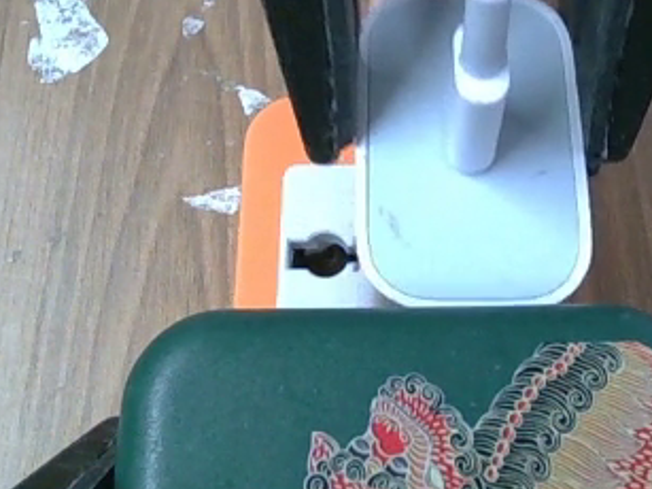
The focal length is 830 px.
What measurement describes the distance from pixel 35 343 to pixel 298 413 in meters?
0.115

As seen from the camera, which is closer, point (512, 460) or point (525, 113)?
point (512, 460)

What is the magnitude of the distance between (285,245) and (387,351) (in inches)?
2.76

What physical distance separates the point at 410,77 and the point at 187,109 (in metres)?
0.099

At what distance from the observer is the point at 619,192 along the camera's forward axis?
0.580 ft

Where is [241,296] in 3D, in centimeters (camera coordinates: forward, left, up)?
(14.5, 1.4, -0.9)

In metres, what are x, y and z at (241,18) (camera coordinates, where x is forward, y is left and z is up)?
(0.197, 0.020, 0.054)

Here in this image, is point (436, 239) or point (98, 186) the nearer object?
point (436, 239)

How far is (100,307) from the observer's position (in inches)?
7.02

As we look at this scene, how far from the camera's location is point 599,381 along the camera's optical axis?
0.075 metres

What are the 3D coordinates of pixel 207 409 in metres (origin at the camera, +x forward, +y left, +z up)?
(0.078, 0.011, -0.015)

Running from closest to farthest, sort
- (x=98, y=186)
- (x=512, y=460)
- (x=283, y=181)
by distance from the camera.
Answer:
(x=512, y=460), (x=283, y=181), (x=98, y=186)

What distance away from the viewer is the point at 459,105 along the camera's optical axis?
90 millimetres

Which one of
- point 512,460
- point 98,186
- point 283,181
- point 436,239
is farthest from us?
point 98,186

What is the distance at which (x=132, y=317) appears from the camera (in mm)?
177

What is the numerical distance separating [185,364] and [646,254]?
12.3 cm

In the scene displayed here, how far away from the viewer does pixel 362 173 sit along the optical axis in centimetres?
9.8

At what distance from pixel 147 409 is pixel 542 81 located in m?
0.059

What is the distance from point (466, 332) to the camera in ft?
0.257

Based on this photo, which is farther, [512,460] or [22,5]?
[22,5]

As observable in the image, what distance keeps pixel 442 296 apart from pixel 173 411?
0.031 metres

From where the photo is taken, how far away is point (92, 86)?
194 mm

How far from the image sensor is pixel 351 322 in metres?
0.081
